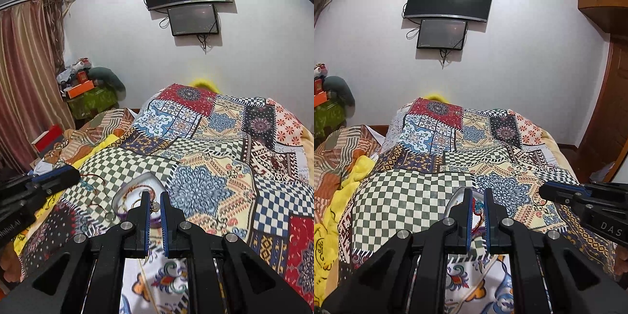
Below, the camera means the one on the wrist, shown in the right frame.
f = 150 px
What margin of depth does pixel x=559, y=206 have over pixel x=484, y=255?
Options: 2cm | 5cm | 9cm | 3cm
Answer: 9cm
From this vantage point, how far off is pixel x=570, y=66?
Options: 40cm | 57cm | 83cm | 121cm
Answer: 121cm
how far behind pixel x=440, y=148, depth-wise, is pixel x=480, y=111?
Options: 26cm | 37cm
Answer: 26cm
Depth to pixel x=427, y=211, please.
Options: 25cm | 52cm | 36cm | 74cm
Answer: 25cm
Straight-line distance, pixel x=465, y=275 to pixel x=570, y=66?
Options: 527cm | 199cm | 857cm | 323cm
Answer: 199cm
